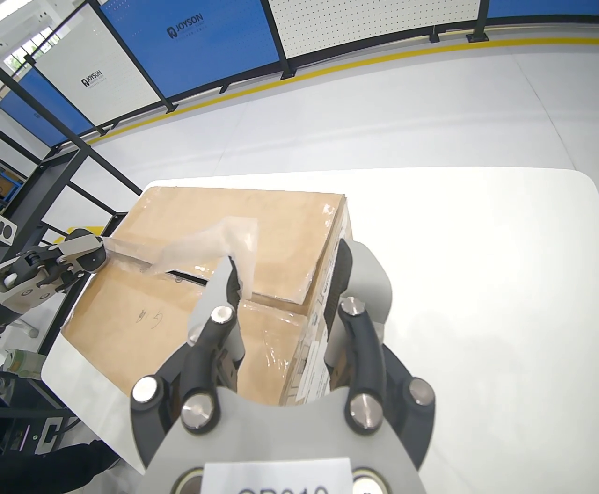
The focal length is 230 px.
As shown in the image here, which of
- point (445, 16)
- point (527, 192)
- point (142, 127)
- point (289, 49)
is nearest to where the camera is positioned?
point (527, 192)

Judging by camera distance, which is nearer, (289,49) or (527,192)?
(527,192)

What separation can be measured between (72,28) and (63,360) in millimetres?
3008

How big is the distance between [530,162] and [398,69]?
110.3 centimetres

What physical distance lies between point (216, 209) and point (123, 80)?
9.796 ft

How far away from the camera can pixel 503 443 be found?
0.21 meters

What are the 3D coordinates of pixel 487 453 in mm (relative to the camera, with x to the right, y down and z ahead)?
(207, 213, 215)

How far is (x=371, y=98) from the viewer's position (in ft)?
4.66

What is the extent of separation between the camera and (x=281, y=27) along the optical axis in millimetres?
1659

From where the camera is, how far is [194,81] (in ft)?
6.87

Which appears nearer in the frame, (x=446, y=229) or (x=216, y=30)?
(x=446, y=229)

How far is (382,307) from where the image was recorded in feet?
0.29

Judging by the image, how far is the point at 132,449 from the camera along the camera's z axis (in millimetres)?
326

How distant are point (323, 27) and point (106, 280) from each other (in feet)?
7.37

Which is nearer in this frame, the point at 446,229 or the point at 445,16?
the point at 446,229

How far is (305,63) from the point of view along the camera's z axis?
1857 millimetres

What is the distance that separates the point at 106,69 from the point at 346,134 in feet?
8.33

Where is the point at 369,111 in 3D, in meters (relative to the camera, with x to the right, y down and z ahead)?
(0.493, -0.855, 1.366)

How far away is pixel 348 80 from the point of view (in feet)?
5.25

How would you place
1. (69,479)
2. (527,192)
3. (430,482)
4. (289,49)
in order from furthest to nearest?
1. (289,49)
2. (69,479)
3. (527,192)
4. (430,482)

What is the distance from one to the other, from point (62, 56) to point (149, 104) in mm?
936

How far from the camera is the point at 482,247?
30.7 cm

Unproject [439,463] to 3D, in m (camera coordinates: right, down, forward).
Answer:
(0.159, 0.228, 0.225)
